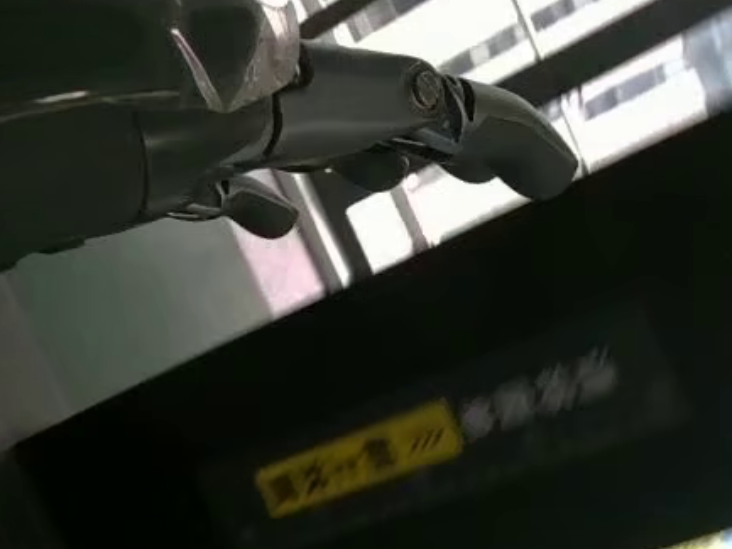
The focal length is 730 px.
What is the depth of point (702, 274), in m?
0.269
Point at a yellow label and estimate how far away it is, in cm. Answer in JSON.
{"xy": [415, 440], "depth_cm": 31.1}
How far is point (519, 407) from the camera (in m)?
0.297
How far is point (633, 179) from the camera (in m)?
0.267
